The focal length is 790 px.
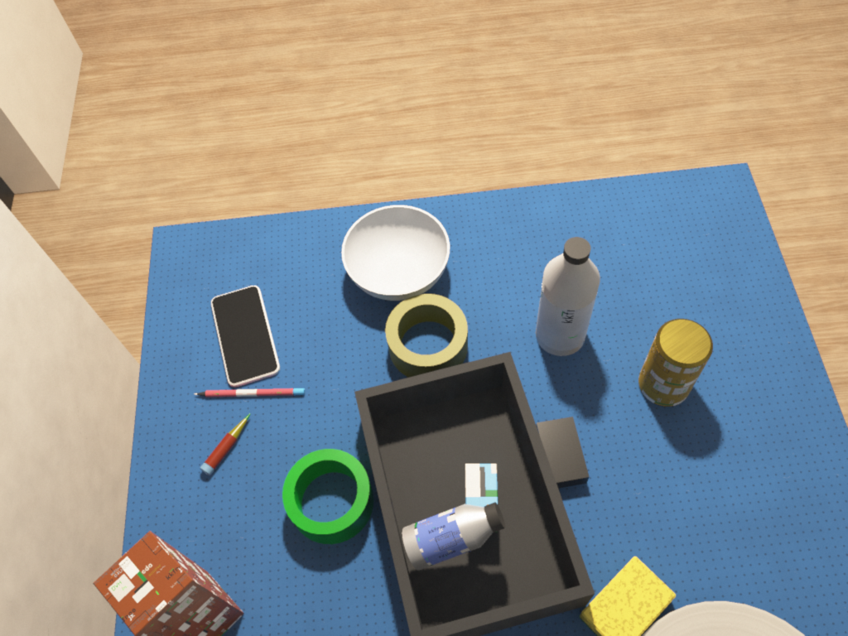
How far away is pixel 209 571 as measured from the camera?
3.119 ft

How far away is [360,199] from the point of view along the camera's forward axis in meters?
2.03

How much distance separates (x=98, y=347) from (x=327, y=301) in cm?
54.2

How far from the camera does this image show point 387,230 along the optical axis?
115.4 cm

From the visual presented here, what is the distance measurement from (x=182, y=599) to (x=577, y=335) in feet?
1.84

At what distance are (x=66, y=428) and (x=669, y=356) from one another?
93.5 cm

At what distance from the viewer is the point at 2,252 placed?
113.3 cm

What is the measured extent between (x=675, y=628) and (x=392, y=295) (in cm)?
52.6

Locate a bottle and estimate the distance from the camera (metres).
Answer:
(450,533), 0.858 metres

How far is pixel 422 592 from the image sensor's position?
922 mm

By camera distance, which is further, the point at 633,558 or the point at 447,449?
the point at 447,449

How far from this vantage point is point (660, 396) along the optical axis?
995 millimetres

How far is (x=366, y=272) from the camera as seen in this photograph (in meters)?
1.14

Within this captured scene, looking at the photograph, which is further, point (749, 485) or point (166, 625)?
point (749, 485)

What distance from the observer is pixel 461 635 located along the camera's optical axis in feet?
2.82

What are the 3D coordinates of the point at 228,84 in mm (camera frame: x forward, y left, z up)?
(2259, 556, 665)

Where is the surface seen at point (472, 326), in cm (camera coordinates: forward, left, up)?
(109.4, -6.7, -1.2)

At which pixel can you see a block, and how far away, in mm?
(564, 451), 972 mm

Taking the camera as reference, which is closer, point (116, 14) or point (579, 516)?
point (579, 516)
